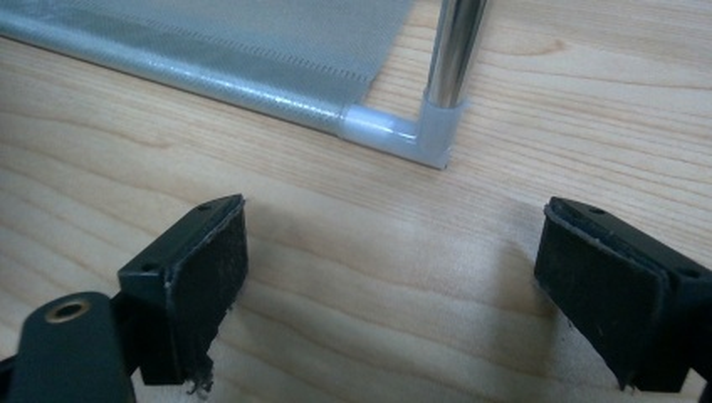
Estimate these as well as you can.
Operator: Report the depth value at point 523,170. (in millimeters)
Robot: approximately 119 mm
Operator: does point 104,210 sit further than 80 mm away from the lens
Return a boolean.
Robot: true
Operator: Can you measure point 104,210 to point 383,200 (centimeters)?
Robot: approximately 8.7 cm
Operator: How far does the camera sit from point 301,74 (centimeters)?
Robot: approximately 13.3 cm
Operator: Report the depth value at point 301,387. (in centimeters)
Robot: approximately 9.0 cm
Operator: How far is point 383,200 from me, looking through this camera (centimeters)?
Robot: approximately 11.4 cm
